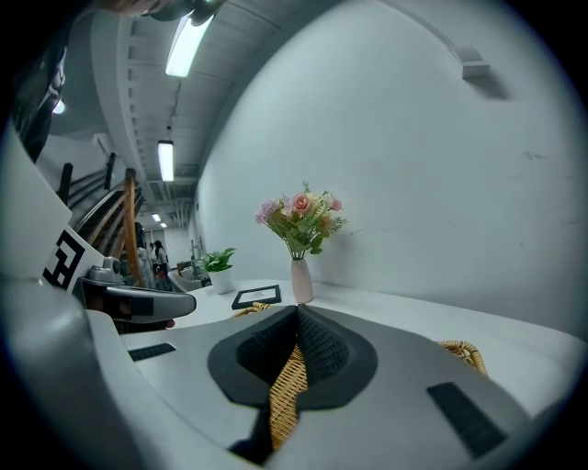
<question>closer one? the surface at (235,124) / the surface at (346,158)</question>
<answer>Of the surface at (346,158) and the surface at (235,124), the one nearer the lens is the surface at (346,158).</answer>
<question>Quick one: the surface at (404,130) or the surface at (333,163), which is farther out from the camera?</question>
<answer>Comparing the surface at (333,163) with the surface at (404,130), the object at greater depth is the surface at (333,163).</answer>
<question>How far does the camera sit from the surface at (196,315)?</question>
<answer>The distance from the camera to the surface at (196,315) is 34.7 cm.</answer>
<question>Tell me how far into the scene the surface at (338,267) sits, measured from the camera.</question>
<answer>The picture puts the surface at (338,267) at a depth of 44.7 cm.</answer>
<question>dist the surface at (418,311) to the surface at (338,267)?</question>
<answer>Between the surface at (418,311) and the surface at (338,267), the distance is 26.3 cm.</answer>
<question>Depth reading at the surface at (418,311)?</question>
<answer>The camera depth at the surface at (418,311) is 23.4 cm.</answer>
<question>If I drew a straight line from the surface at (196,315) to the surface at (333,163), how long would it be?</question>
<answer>The direct distance between the surface at (196,315) and the surface at (333,163) works out to 64.8 cm.</answer>
